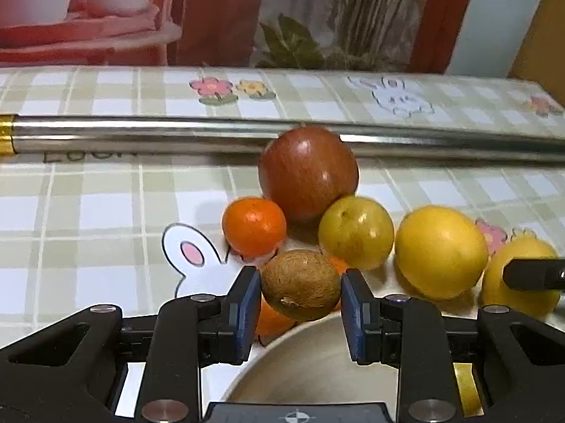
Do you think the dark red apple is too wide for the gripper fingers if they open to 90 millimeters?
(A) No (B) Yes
(A) No
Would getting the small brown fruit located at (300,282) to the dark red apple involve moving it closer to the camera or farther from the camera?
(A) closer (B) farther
(B) farther
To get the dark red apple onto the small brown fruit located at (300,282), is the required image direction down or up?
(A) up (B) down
(B) down
